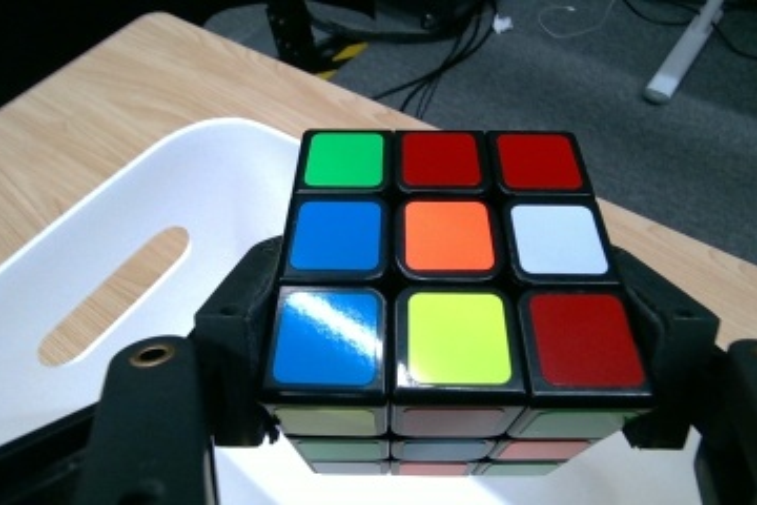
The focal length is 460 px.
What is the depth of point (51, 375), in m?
0.204
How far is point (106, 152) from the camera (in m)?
0.406
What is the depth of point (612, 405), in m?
0.071
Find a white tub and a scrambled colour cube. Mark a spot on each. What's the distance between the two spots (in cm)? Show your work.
White tub: pixel (78, 253), depth ≈ 18.9 cm
Scrambled colour cube: pixel (446, 270), depth ≈ 8.3 cm
Offset across the image ≈ 14.1 cm
Depth offset = 18.9 - 8.3 = 10.6 cm
Straight-line distance = √(offset across the image² + depth offset²) = √(14.1² + 10.6²) = 17.6 cm
